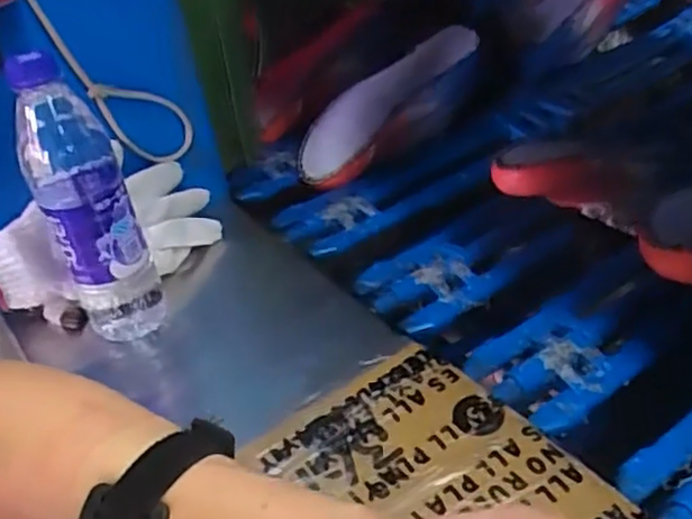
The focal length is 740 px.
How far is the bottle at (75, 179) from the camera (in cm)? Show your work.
Endpoints: (27, 52), (136, 339)
True size: about 22.2 cm
Size in pixels = sqrt((136 - 27)^2 + (339 - 52)^2) = 307 px
Distance from the camera = focal length * true size / size in pixels = 740 * 22.2 / 307 = 53.5 cm
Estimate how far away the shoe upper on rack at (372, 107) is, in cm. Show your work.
Endpoints: (454, 25), (306, 182)
True size: about 23.3 cm
Size in pixels = sqrt((454 - 306)^2 + (182 - 25)^2) = 216 px
Distance from the camera = focal length * true size / size in pixels = 740 * 23.3 / 216 = 79.8 cm
